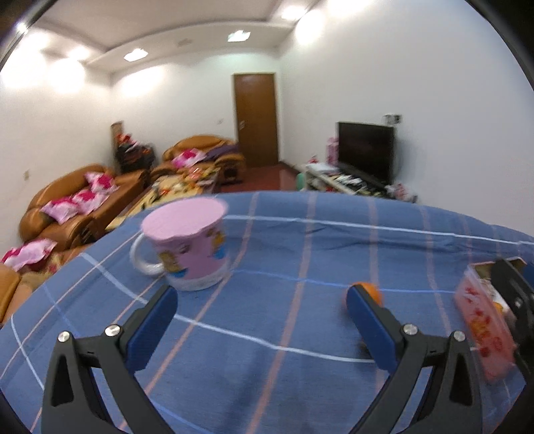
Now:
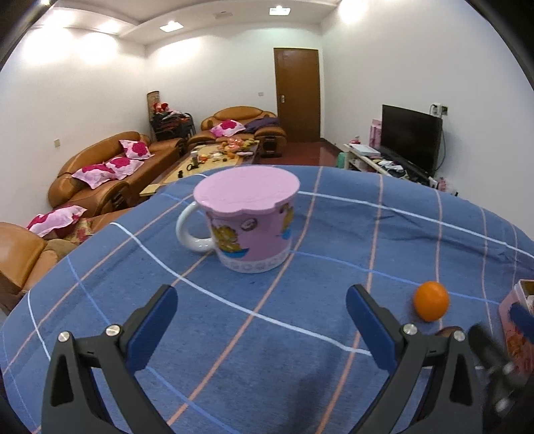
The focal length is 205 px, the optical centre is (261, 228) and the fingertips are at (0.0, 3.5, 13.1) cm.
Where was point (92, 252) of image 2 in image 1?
[64, 279]
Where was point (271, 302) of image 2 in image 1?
[209, 312]
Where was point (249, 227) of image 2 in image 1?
[184, 250]
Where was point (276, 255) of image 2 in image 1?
[213, 273]
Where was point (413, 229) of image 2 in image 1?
[345, 237]
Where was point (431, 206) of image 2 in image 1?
[364, 213]
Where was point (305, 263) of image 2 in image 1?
[241, 279]
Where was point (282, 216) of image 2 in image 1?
[210, 239]
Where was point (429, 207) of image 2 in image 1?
[363, 214]
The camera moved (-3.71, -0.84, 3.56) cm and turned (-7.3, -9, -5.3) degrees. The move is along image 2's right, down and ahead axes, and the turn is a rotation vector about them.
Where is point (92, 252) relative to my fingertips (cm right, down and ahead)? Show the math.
Same point in image 1: (64, 279)
Lens distortion: too large to triangulate
Depth by eye ≈ 19.4 cm
Right of the camera ≈ -21.5 cm
Down from the camera ≈ 3.1 cm
From the fingertips = (right, down, depth) - fingertips = (-21.5, 3.1, 19.4) - (0.0, 3.5, 13.1) = (-21.5, -0.4, 6.3) cm
Between the fingers? no
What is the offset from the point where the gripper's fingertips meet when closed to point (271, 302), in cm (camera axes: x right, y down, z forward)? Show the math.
Same point in image 1: (209, 312)
Lens distortion: too large to triangulate
Depth by eye ≈ 17.3 cm
Right of the camera ≈ 0.9 cm
Down from the camera ≈ 6.6 cm
From the fingertips = (right, down, depth) - fingertips = (0.9, 6.6, 17.3) - (0.0, 3.5, 13.1) = (0.9, 3.1, 4.2) cm
Between the fingers? no
